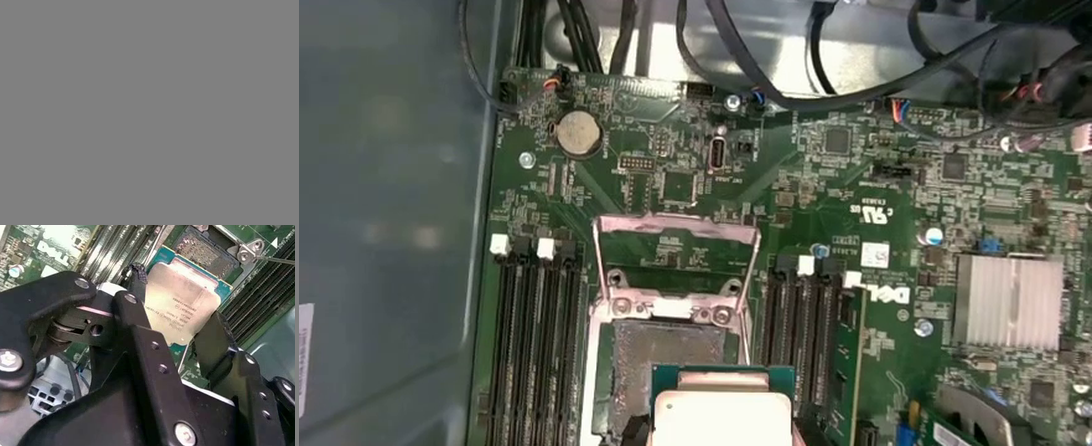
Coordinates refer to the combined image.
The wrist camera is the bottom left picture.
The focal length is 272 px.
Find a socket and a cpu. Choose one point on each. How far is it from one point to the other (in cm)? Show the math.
Socket: at (208, 248), depth ≈ 20.9 cm
Cpu: at (182, 306), depth ≈ 15.3 cm
Difference across the image ≈ 5.5 cm
Depth difference = 20.9 - 15.3 = 5.6 cm
Straight-line distance = √(difference across the image² + depth difference²) = √(5.5² + 5.6²) = 7.8 cm
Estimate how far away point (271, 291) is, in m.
0.226
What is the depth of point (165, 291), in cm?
14.8
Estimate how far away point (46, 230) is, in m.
0.208
